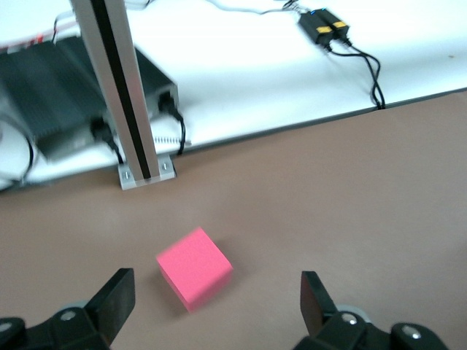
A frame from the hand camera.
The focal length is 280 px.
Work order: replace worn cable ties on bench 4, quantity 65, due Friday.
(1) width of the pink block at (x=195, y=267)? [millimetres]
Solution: Just about 64 mm.
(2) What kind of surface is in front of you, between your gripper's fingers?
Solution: It's a plain, smooth, brownish-tan surface, like a tabletop.
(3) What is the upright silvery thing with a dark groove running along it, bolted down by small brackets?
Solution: It's a metal post that looks like a slotted aluminium extrusion.
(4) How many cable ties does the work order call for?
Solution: 65 cable ties
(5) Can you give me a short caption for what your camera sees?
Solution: A bright pink block sits on a tan surface in front of two black gripper fingers, with cables and electronics behind.
